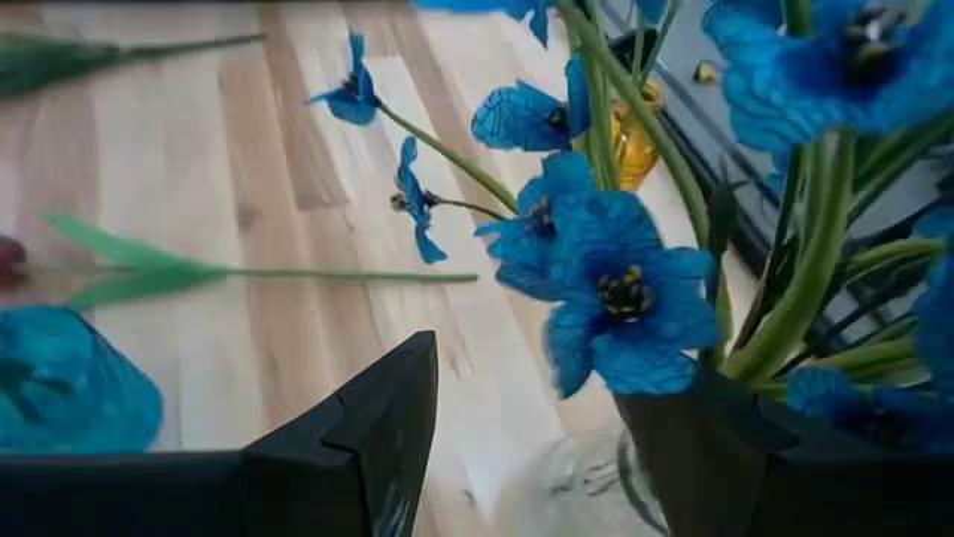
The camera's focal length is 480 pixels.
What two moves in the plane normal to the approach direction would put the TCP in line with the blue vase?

Left by 18.8cm, then down by 7.1cm.

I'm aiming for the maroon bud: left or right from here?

Left.

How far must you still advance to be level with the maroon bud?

18.2cm.

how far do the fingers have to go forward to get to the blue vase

7.9cm.

